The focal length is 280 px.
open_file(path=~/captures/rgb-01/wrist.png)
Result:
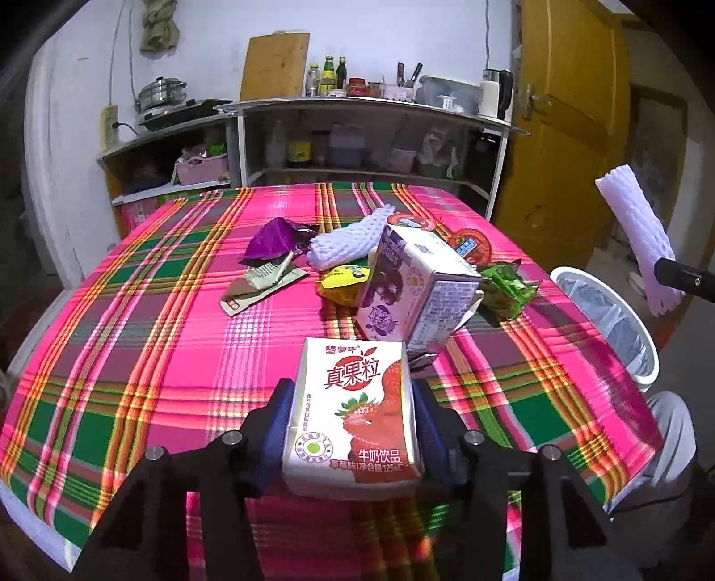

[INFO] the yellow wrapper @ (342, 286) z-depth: 18 centimeters
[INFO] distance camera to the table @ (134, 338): 17 centimeters
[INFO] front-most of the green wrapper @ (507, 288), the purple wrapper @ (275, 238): The green wrapper
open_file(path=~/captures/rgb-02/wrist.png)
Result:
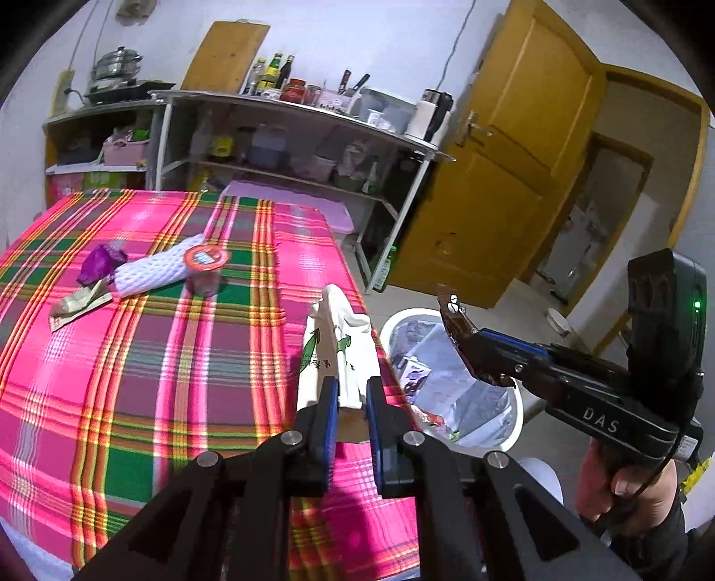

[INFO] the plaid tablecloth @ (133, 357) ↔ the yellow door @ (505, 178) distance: 150 centimeters
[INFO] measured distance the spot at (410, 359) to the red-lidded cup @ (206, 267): 33 centimeters
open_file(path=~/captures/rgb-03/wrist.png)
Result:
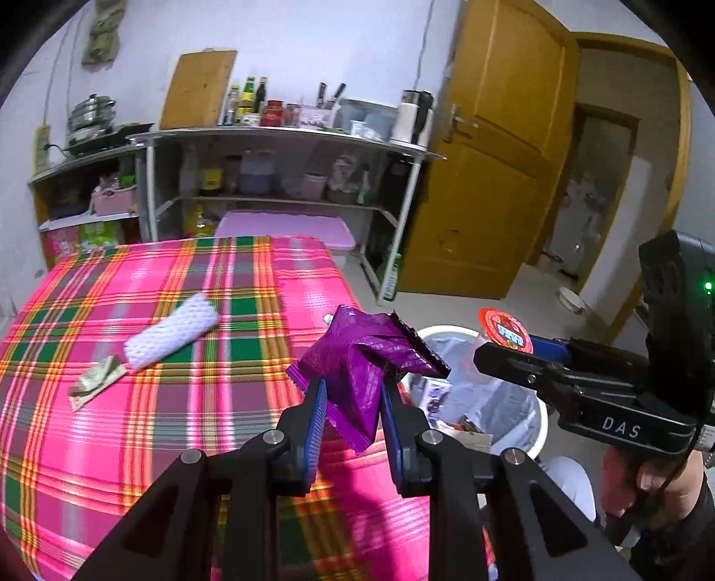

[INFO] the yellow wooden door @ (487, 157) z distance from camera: 104 centimeters
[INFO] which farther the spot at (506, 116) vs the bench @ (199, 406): The spot at (506, 116)
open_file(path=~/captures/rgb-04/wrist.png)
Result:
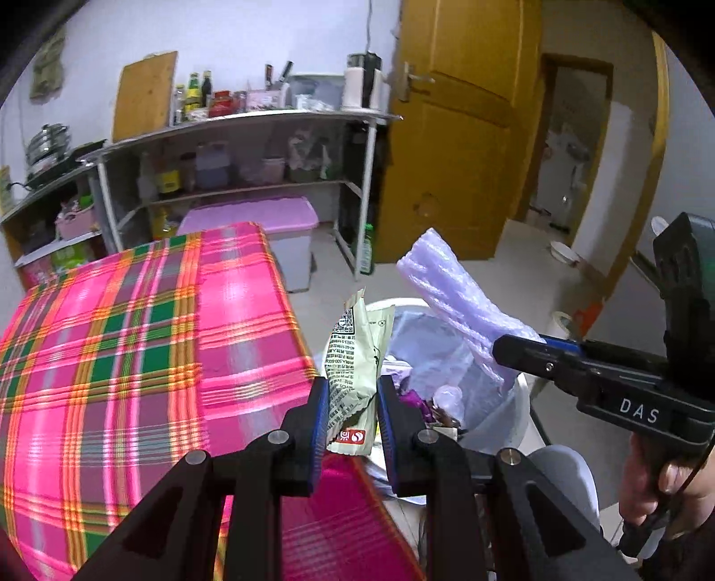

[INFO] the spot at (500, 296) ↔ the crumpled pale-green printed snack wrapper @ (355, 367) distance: 137 centimeters
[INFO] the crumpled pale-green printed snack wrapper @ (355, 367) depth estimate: 13 centimeters
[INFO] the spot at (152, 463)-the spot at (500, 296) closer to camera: The spot at (152, 463)
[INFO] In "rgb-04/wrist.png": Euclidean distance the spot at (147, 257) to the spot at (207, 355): 28 centimeters
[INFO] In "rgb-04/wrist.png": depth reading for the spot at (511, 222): 233 centimeters
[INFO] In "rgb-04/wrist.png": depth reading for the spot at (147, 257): 36 centimeters
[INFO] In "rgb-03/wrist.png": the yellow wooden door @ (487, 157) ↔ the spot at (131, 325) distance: 142 centimeters
